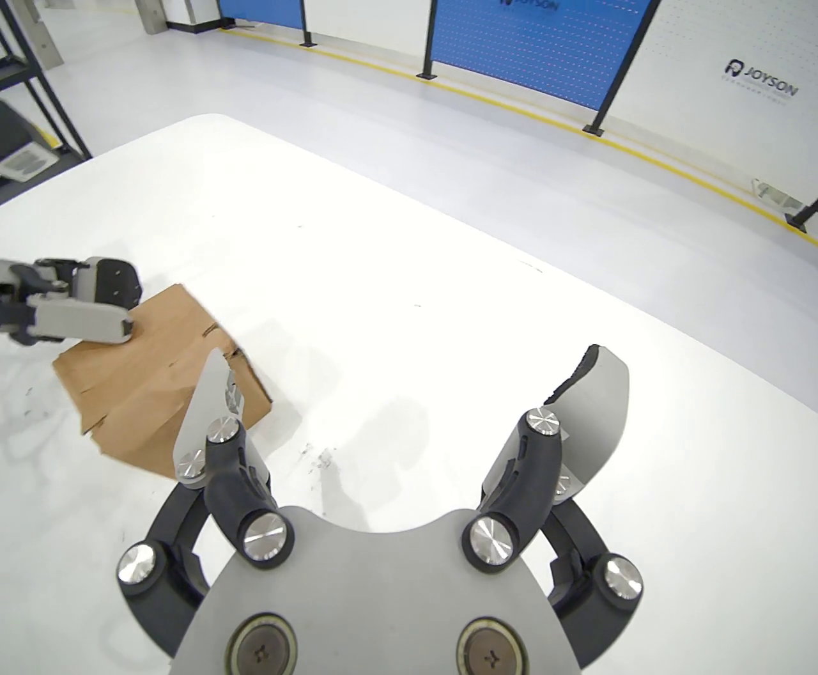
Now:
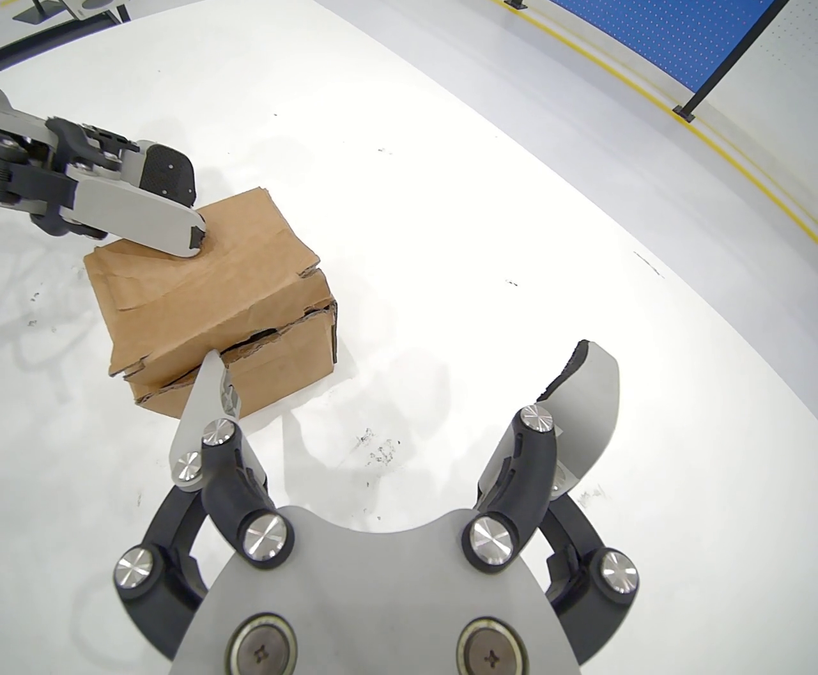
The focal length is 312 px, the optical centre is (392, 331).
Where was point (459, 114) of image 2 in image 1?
[361, 186]
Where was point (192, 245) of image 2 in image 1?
[124, 333]
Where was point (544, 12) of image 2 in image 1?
[453, 77]
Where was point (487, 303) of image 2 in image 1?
[398, 330]
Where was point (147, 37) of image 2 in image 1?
[96, 175]
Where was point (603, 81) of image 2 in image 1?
[516, 121]
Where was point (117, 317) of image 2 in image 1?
[80, 397]
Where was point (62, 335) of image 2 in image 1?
[41, 430]
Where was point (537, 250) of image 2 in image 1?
[438, 278]
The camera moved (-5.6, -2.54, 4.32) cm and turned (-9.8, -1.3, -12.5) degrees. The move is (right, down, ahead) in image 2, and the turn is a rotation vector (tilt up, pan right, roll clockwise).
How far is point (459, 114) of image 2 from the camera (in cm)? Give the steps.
Same point in image 1: (361, 186)
Lens distortion: too large to triangulate
Estimated depth ≈ 32.9 cm
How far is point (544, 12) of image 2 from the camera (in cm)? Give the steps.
Same point in image 1: (453, 77)
Lens distortion: too large to triangulate
Estimated depth ≈ 191.2 cm
